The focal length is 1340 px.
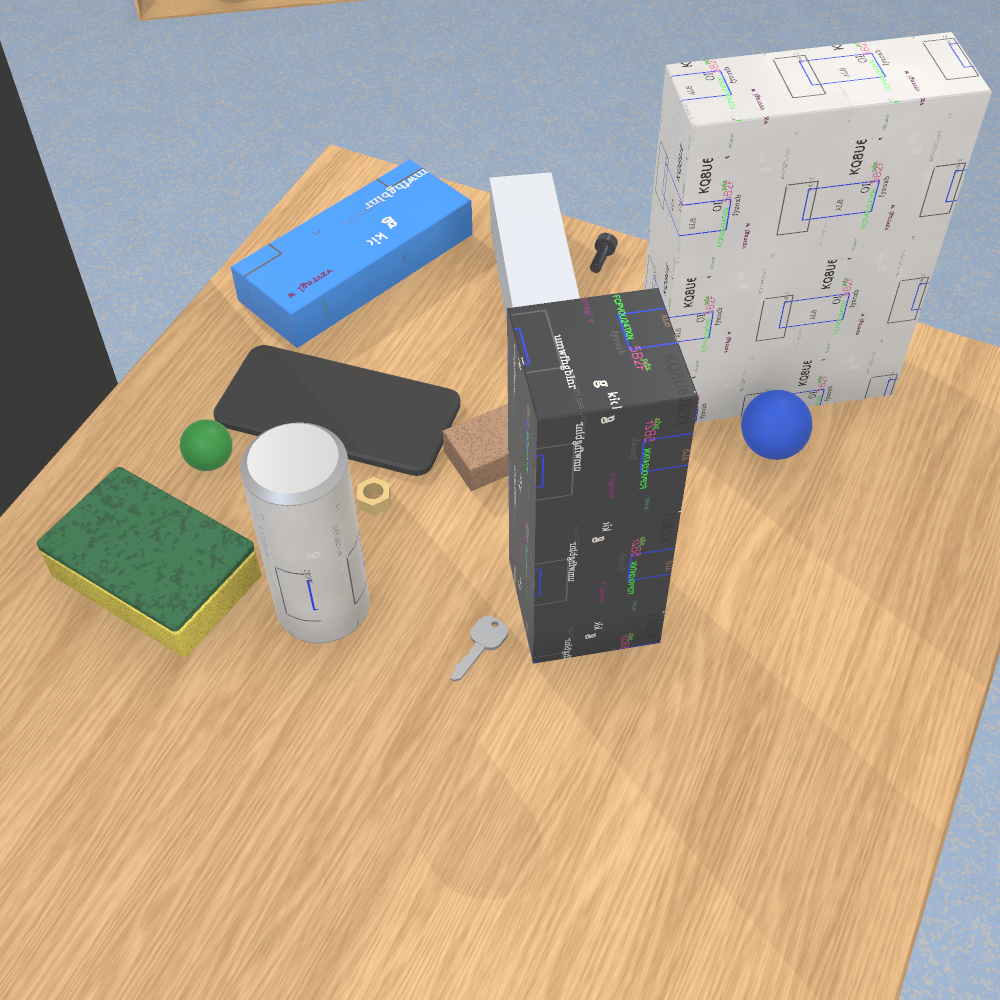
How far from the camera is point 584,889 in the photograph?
26.15 inches

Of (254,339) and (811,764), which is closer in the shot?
(811,764)

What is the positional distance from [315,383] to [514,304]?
138 mm

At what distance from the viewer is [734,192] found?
706 mm

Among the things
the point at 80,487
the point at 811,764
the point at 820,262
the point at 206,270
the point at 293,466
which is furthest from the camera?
the point at 206,270

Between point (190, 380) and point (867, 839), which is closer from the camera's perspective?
point (867, 839)

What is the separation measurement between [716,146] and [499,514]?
0.252m

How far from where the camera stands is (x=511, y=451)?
69.4cm

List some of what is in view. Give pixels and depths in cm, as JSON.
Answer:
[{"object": "key", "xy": [482, 642], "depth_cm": 74.9}, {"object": "ball", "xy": [776, 424], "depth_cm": 80.0}]

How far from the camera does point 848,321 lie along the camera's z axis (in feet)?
2.628

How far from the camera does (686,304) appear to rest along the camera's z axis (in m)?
0.766

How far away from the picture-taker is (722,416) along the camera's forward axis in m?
0.850

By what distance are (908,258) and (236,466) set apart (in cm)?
41.9

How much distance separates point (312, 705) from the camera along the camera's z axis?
0.729m

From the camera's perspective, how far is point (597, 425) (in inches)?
23.34

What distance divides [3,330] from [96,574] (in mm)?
605

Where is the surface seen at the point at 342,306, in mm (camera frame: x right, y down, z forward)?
(-106, -130, 903)

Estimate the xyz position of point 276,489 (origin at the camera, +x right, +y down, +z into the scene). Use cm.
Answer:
(-10.8, -0.5, 65.0)
